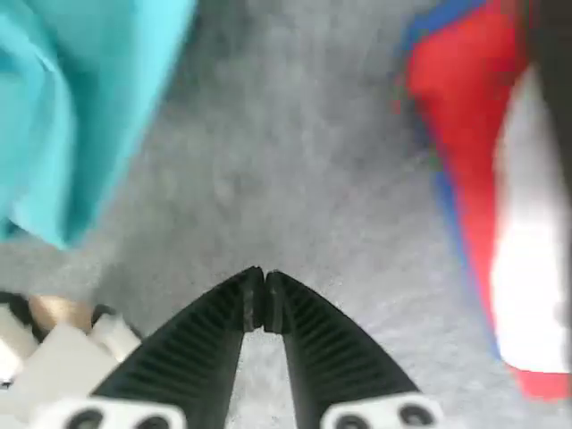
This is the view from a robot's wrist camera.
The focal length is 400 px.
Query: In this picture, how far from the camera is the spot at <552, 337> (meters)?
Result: Approximately 0.163 meters
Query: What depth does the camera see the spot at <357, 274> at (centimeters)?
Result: Approximately 19.6 centimeters
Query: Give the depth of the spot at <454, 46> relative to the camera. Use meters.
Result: Approximately 0.125 meters
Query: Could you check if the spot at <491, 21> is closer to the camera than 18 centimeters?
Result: Yes
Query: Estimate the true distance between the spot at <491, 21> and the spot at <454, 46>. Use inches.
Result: Approximately 0.5 inches
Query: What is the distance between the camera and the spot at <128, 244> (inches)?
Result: Approximately 7.3 inches
